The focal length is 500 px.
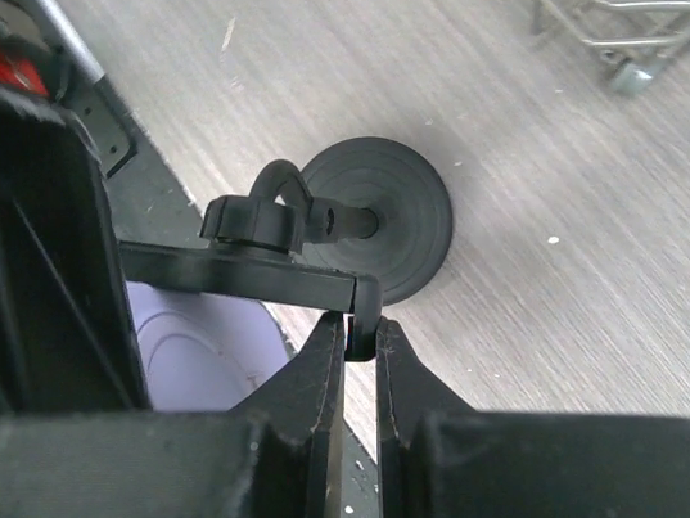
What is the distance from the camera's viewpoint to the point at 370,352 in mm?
133

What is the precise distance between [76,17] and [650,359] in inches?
19.70

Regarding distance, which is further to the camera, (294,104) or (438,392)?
(294,104)

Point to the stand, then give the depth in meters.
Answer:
[395, 217], 0.334 meters

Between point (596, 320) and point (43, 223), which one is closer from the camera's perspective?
point (43, 223)

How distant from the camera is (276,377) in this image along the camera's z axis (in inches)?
3.72

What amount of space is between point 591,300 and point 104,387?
29.8cm

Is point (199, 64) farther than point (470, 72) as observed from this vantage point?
Yes

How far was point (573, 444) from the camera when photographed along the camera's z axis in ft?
0.104

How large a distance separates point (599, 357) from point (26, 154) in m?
0.322

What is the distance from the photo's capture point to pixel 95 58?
0.417m

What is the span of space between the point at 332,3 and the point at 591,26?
0.176 meters

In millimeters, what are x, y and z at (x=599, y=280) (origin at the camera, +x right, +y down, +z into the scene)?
(162, 14, 311)

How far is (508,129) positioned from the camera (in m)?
0.326

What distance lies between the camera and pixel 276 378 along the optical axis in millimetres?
94

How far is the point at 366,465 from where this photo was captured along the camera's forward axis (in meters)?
0.355

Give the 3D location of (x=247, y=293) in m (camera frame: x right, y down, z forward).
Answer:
(-0.025, 0.009, 0.129)

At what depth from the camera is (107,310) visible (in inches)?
3.66
